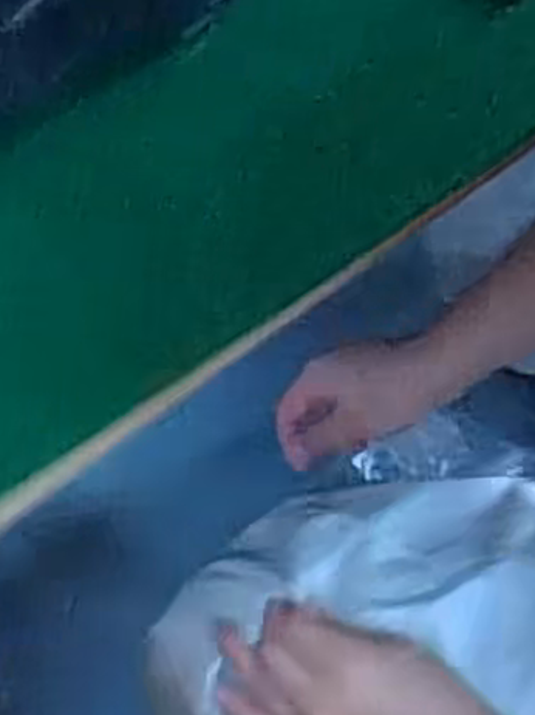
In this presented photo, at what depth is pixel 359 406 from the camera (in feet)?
2.096

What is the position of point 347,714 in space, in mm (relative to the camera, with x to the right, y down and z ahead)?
(34, 155, 514)

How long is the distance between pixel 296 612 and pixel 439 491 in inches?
4.82

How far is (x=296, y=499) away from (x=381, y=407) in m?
0.070

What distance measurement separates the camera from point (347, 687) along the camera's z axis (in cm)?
51.7

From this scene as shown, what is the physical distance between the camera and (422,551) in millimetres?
597

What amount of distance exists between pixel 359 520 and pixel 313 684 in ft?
0.353

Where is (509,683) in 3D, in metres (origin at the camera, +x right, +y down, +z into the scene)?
(0.111, 0.148, 0.542)

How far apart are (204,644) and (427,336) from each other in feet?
0.654

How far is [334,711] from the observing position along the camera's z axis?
1.689ft

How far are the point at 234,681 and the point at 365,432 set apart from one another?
0.167 metres

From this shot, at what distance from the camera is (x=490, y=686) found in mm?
544

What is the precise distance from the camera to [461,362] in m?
0.614

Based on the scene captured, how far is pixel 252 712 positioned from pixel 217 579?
0.287ft

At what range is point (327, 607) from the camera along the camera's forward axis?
567mm

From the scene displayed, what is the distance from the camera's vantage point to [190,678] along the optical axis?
1.976 ft

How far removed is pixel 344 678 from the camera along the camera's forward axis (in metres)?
0.519

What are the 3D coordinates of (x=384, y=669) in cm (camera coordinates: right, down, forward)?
(5.1, 13.8, 52.0)
